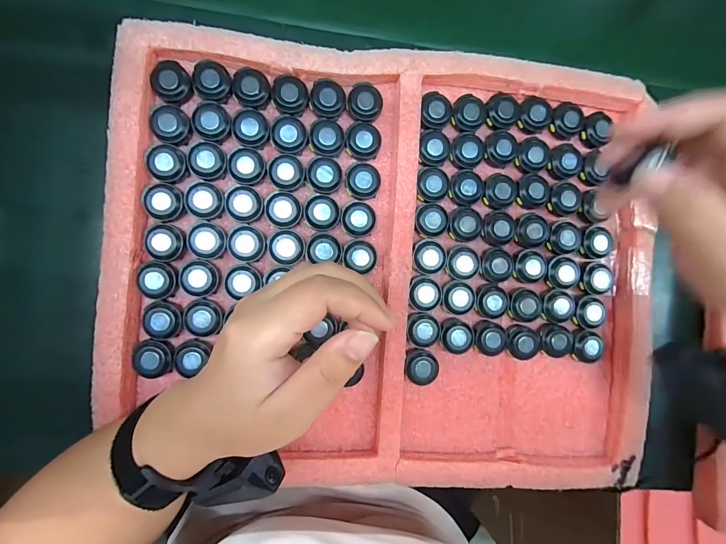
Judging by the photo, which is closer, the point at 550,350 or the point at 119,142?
the point at 119,142

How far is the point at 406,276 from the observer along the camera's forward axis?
0.945 feet

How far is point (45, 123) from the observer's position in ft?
1.206

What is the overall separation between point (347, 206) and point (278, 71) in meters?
0.122

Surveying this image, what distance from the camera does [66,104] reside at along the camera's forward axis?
39.1 cm

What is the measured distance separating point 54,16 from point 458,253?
0.489 m

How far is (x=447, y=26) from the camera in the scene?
0.967m

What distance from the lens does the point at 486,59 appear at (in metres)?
0.291

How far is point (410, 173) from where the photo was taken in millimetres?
287

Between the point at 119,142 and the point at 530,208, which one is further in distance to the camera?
the point at 530,208

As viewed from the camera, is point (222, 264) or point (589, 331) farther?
point (589, 331)

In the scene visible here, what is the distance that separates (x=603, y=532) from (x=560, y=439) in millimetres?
283

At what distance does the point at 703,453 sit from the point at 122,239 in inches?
22.06

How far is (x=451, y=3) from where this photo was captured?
3.025 ft

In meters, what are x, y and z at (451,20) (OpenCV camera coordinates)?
(0.247, -0.699, 0.949)

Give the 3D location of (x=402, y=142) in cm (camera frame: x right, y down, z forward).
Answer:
(3.3, -10.8, 28.5)

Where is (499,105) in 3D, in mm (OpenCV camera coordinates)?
(119, -144, 296)

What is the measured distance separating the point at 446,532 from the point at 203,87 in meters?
0.488

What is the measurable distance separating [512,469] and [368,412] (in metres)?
0.134

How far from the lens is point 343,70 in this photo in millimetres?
277

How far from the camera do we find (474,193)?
0.294 meters
